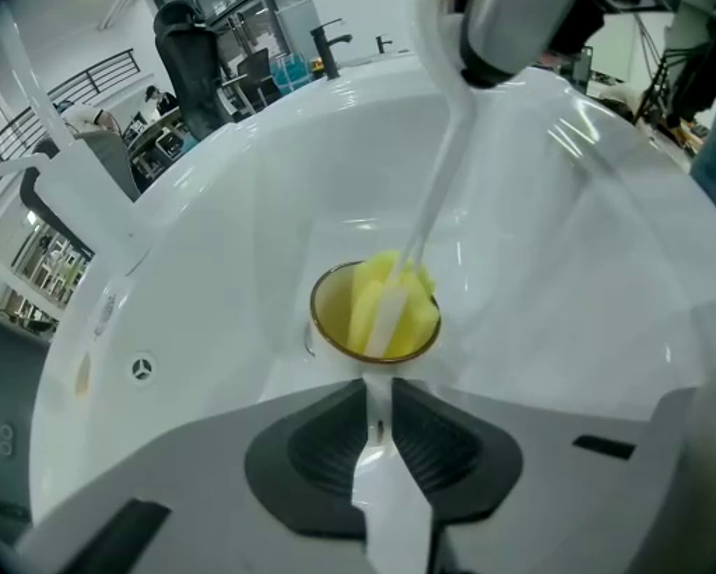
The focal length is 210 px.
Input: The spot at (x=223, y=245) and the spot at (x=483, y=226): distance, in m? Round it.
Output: 0.28 m
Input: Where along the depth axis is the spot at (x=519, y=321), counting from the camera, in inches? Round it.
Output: 6 in
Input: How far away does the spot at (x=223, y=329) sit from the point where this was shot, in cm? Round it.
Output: 20 cm
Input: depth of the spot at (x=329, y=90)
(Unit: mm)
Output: 209 mm
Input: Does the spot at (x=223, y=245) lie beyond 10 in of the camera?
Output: no
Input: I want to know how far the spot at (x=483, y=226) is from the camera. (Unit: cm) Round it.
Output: 20 cm
